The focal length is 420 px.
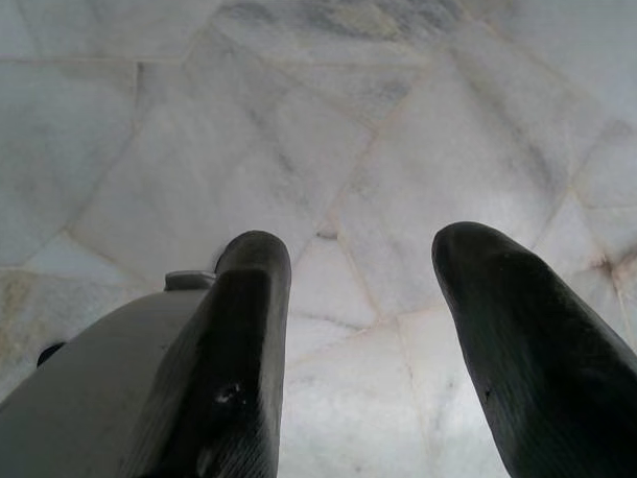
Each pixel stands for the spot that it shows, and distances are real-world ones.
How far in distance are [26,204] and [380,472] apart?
0.670 m

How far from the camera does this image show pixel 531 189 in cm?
67.4

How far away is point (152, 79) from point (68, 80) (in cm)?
12.6

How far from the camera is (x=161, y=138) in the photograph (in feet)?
2.064

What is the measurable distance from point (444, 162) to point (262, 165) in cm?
28.4

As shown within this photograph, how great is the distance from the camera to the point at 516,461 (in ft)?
0.222

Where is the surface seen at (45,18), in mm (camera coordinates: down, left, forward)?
(-334, 414, 623)

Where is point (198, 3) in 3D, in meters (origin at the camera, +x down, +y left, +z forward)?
(-0.363, 0.185, 0.638)

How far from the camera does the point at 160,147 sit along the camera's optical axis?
0.628 metres

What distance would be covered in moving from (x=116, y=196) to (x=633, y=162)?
822 mm

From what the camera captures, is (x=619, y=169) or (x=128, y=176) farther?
(x=619, y=169)

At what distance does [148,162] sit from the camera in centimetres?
62.7

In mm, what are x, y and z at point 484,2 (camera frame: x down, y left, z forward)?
(-382, -267, 673)

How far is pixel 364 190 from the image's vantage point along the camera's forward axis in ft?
2.133

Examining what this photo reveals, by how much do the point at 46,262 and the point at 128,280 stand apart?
0.122m

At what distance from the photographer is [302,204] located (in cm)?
64.2

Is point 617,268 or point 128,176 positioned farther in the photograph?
point 617,268

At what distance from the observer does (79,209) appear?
24.30 inches

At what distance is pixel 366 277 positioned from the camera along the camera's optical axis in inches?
25.53
